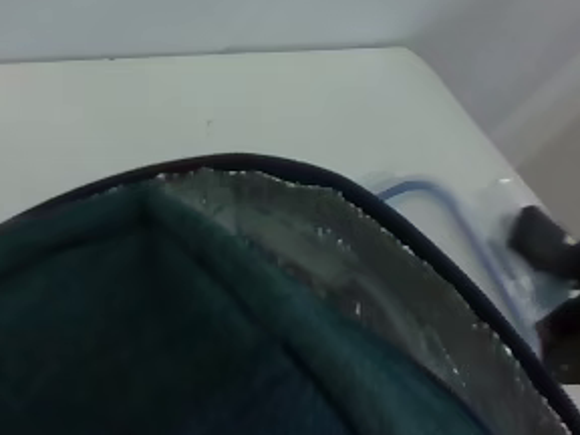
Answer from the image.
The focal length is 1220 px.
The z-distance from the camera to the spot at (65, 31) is 58.3 centimetres.
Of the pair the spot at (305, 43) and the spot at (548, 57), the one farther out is the spot at (548, 57).
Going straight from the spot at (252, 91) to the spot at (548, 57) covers 54.6 centimetres.
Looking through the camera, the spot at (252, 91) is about 72.9 centimetres away.
